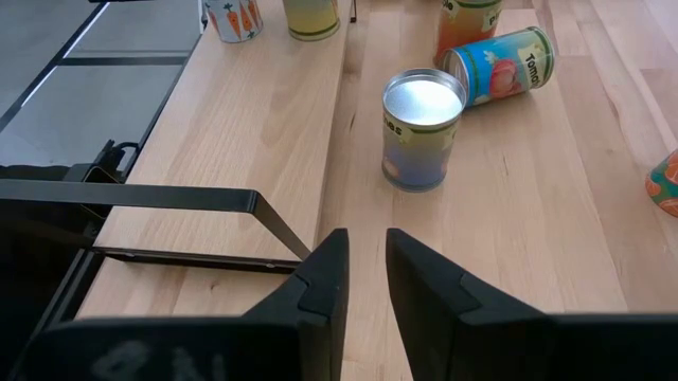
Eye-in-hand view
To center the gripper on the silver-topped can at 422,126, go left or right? right
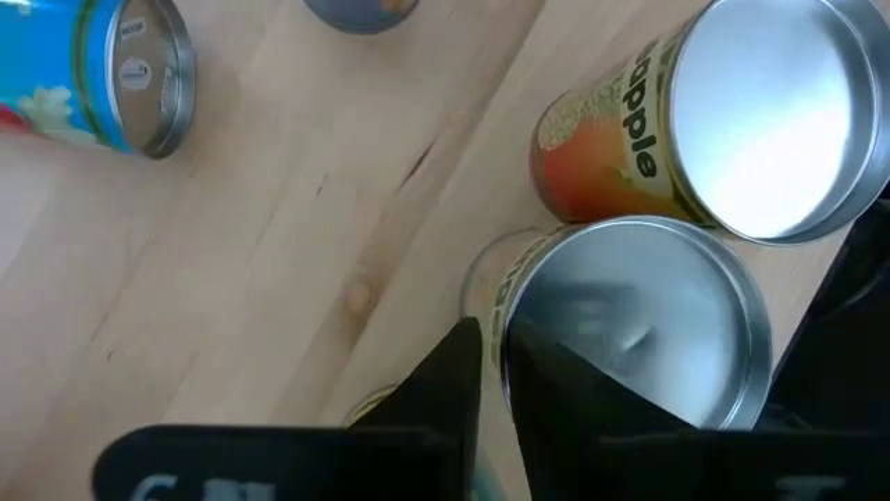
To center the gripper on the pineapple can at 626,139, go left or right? right
